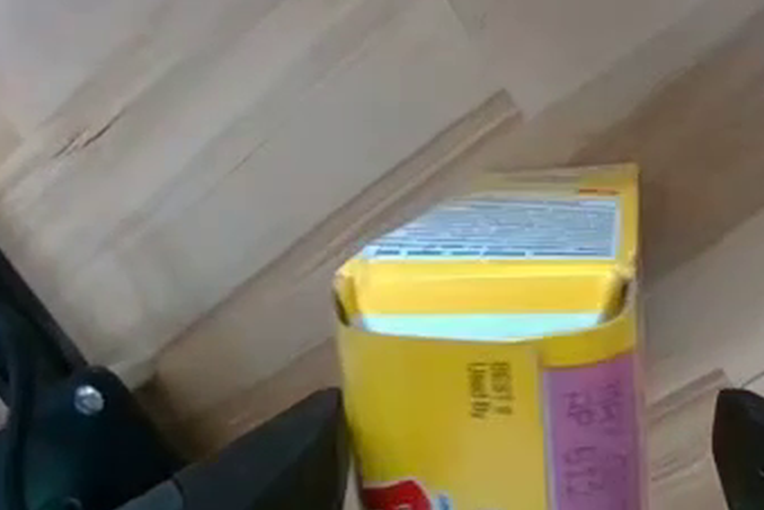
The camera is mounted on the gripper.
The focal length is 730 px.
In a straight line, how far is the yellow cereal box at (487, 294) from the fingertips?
30 mm
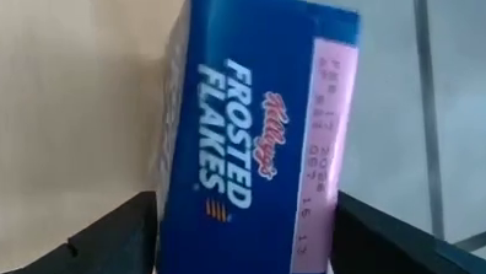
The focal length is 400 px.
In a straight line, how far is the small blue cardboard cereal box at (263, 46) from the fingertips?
44 mm
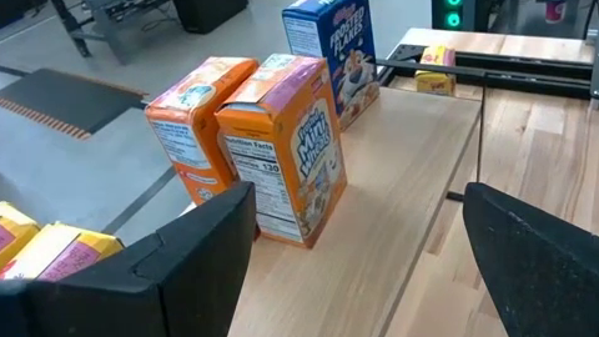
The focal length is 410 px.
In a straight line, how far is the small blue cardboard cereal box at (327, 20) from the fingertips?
248 mm
